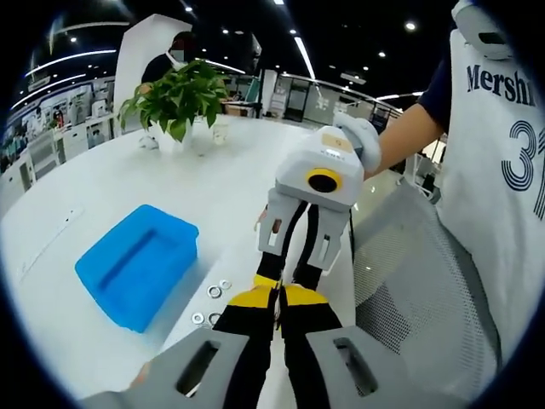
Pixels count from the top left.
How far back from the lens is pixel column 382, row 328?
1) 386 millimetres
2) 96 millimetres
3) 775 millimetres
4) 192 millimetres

4) 192 millimetres

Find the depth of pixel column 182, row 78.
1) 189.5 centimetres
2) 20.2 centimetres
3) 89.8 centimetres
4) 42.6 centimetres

4) 42.6 centimetres

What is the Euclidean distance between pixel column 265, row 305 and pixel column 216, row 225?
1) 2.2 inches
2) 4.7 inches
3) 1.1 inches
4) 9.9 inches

4) 9.9 inches

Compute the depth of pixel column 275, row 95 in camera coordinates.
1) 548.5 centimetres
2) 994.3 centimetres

1) 548.5 centimetres

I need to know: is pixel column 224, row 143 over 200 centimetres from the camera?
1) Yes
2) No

2) No

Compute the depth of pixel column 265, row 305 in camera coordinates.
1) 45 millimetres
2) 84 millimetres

2) 84 millimetres

